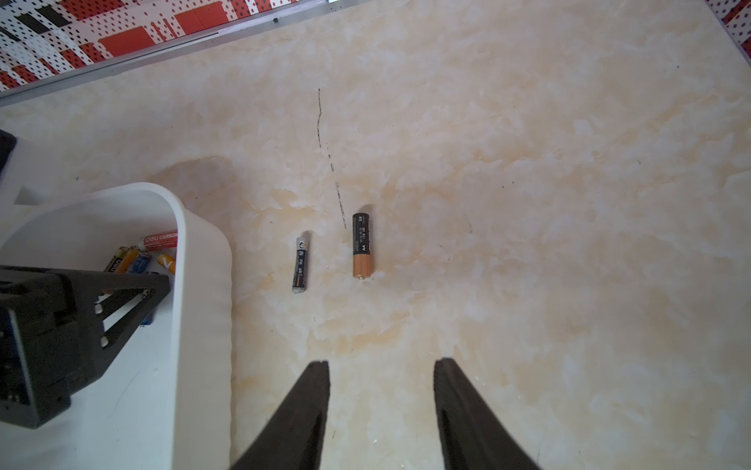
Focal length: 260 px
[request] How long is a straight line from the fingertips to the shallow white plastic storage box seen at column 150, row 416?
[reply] 22.8 cm.
